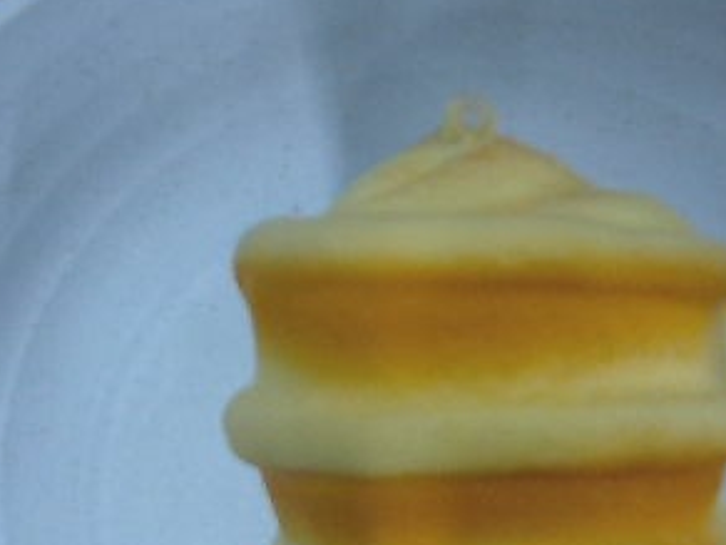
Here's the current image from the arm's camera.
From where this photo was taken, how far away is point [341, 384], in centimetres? 11.3 cm
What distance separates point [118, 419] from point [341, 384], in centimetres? 7.6 cm
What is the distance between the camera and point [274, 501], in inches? 4.7 in
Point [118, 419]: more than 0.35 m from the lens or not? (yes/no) No
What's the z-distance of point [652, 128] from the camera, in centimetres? 16.3 cm
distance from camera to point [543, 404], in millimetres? 111 mm
